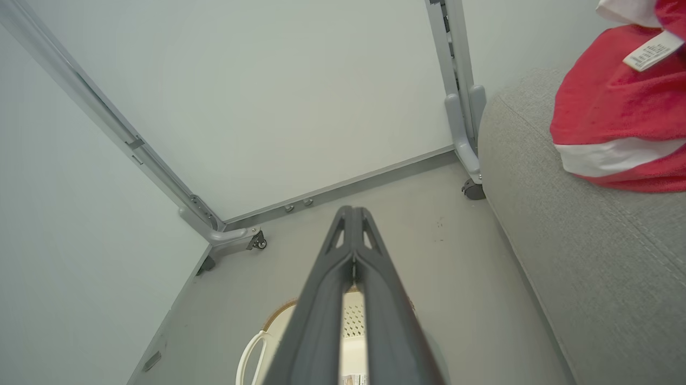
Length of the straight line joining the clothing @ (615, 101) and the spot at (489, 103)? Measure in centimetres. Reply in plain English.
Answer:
~28.7 centimeters
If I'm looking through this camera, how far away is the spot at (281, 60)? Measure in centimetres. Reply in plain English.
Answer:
Its depth is about 70.9 centimeters.
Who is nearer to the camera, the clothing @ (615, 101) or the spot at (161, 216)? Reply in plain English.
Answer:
The clothing @ (615, 101) is the nearer one.
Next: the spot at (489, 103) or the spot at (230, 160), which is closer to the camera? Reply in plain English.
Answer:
The spot at (489, 103) is closer to the camera.
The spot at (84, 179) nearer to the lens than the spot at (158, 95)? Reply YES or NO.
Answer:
YES
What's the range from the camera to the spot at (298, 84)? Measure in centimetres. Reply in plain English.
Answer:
Around 74.2 centimeters.
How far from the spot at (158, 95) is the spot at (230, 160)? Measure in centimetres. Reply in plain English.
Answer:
About 27.8 centimeters, straight-line.
